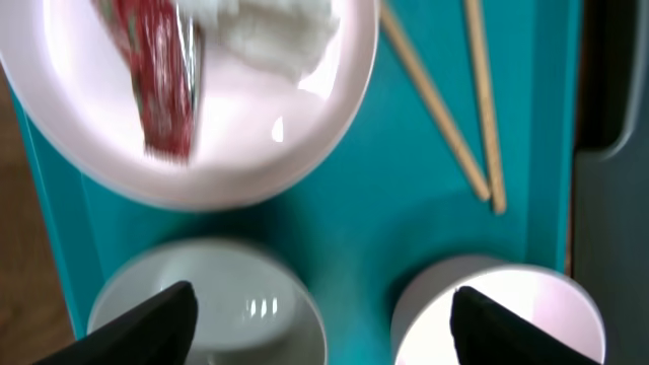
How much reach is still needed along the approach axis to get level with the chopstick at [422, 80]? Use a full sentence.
Along the tool axis, the chopstick at [422, 80] sits beyond the tool tip by 12.7 centimetres.
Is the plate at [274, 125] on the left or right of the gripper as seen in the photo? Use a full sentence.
From the hand's current position, the plate at [274, 125] is to the left.
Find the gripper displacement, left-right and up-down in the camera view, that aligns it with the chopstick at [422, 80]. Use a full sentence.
The horizontal and vertical correction to target the chopstick at [422, 80] is 5.7 centimetres right and 4.2 centimetres up.
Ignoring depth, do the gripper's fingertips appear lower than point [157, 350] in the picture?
No.
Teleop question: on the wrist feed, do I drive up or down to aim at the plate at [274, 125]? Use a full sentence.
For pointing at the plate at [274, 125], the required shift in the wrist image is up.
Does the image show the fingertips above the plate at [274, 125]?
No.
